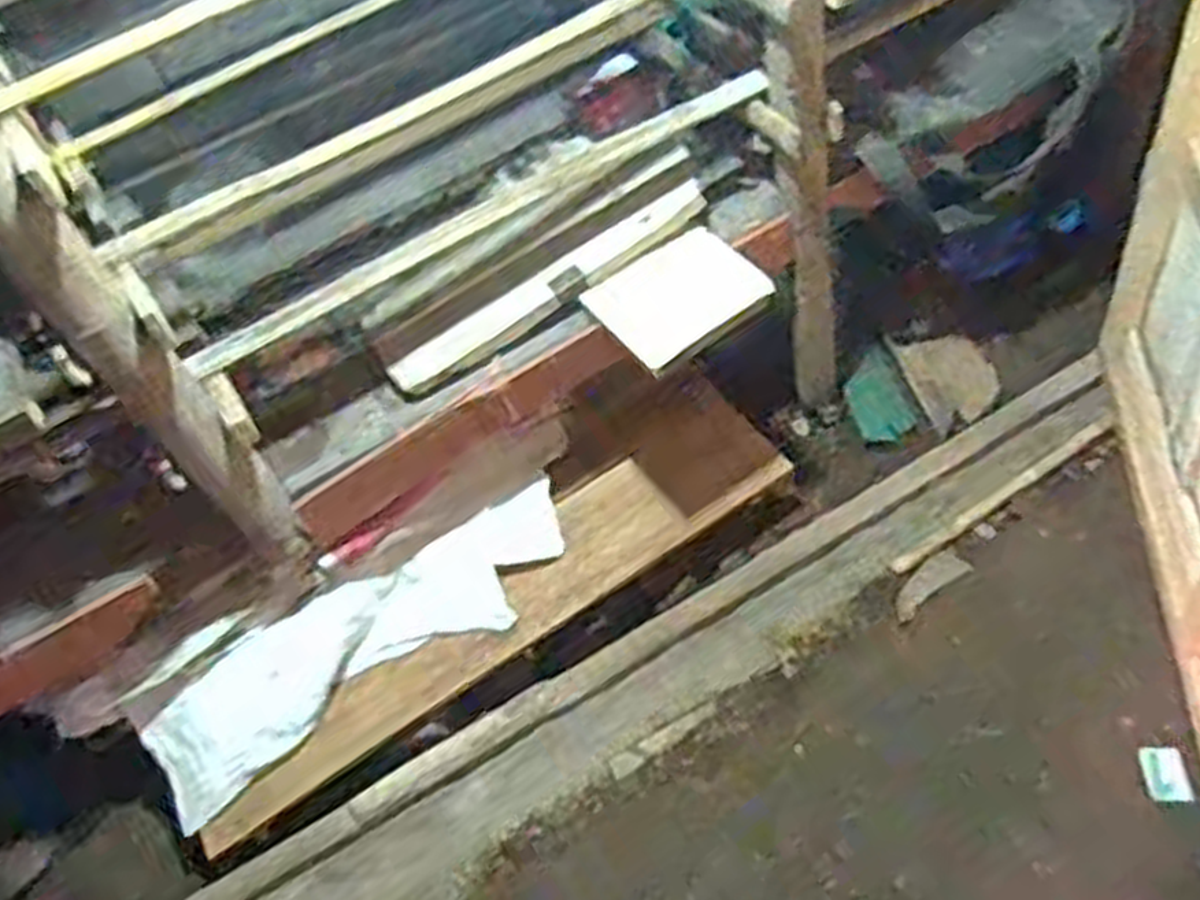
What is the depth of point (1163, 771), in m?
1.33
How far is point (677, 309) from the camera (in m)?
1.37
